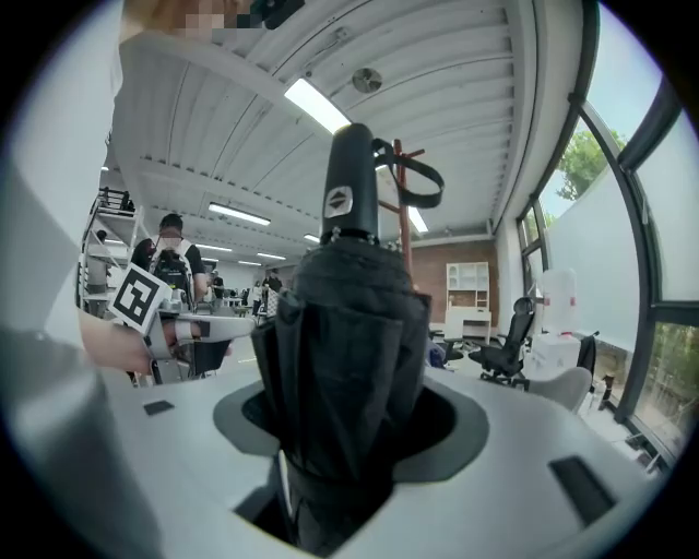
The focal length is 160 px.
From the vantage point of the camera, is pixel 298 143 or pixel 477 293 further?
pixel 477 293

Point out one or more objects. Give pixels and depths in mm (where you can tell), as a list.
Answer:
- umbrella [351, 326]
- coat rack [404, 224]: 470 mm

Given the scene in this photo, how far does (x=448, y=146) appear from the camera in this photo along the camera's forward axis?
1.555m

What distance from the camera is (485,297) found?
3548mm

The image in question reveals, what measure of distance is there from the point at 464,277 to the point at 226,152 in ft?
17.995

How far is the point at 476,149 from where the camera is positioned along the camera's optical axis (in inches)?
57.73

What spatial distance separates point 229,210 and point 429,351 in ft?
11.958

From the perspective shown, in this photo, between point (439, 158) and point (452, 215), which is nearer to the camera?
point (439, 158)

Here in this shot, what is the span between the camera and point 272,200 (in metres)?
2.949

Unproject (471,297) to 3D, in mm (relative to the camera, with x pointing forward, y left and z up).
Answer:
(3790, -3182, -483)

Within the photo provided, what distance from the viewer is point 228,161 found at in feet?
5.781

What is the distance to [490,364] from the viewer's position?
1.403m

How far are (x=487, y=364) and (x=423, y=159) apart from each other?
8.866ft

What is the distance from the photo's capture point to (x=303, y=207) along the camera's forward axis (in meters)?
3.310

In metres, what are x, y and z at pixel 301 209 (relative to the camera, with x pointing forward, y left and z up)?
(3.361, 1.068, 1.535)

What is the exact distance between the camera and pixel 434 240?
13.973 ft

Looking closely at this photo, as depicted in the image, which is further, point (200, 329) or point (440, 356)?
point (440, 356)

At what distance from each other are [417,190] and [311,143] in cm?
190.0
